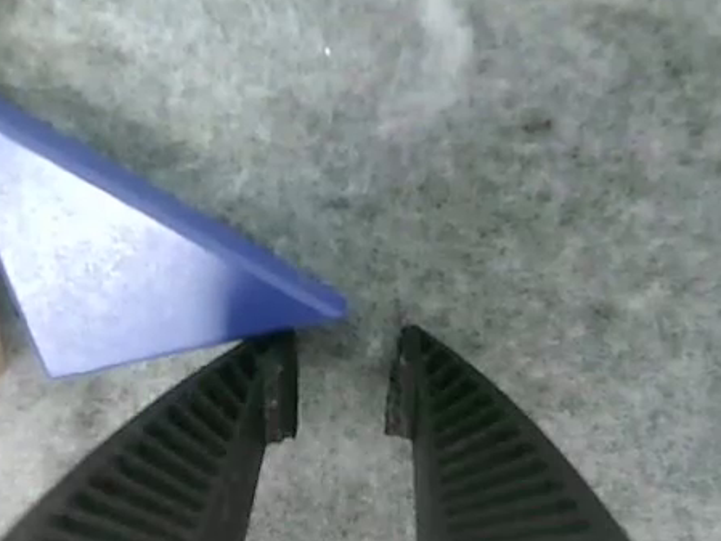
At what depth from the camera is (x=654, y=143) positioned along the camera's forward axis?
0.372 feet

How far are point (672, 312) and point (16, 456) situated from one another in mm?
113

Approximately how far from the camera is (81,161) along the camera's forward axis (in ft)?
0.339

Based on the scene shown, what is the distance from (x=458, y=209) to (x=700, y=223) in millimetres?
38

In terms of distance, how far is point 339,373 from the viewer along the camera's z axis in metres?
0.123

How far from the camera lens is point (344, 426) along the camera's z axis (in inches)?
4.96

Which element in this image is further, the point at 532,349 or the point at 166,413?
the point at 532,349

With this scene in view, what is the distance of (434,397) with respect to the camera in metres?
0.106

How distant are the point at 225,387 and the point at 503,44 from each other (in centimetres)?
6.5

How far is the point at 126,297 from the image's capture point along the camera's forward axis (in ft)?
0.355

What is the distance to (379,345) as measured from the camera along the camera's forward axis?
0.400 feet

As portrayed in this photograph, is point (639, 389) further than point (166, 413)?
Yes

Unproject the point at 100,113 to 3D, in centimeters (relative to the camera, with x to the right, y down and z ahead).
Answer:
(-4.0, -2.4, 10.9)

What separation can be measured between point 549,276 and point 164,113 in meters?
0.066

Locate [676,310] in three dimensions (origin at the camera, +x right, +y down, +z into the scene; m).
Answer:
(0.051, 0.006, 0.123)

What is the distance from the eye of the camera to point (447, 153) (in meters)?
0.112

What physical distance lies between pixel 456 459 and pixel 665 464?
54mm

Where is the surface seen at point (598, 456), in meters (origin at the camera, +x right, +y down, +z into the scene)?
(0.041, 0.032, 0.131)

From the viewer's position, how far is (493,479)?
0.094 metres
